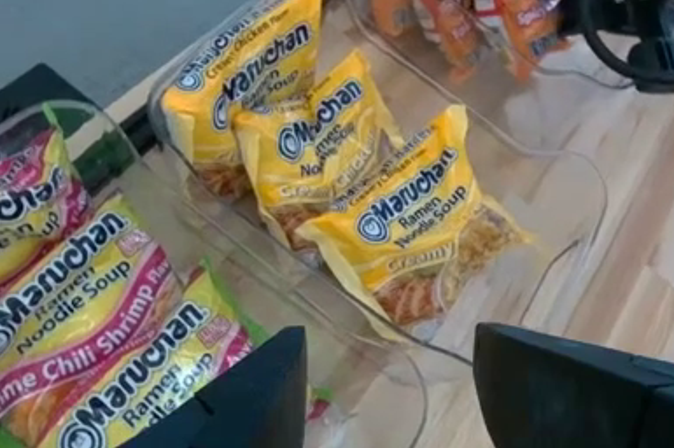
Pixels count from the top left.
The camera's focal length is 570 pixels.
**Question:** What is the lateral distance, with direction, from the gripper tips to the green-pink packets at (2, 312) (mm)? Tell me briefly.
**Answer:** 166 mm left, roughly.

**Question:** Question for the scene: gripper goes 270 mm ahead in its facing direction — is the green-pink packets at (2, 312) still beyond it?
**Answer:** no

